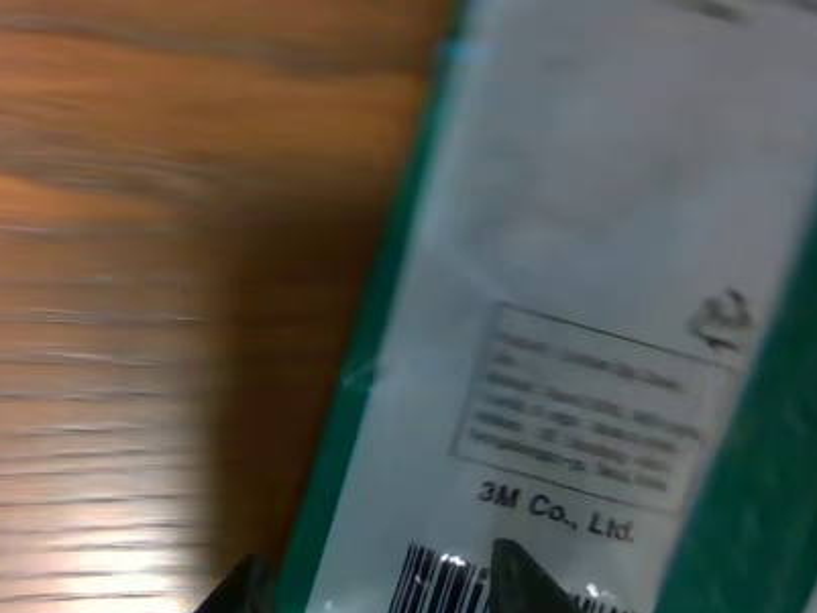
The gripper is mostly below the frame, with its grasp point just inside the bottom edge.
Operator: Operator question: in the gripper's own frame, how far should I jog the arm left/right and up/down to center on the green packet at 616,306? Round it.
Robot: Right: 4 centimetres, up: 4 centimetres
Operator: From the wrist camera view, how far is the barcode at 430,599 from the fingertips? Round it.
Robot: Approx. 1 centimetre
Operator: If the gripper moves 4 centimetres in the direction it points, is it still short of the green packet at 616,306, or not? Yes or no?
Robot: No
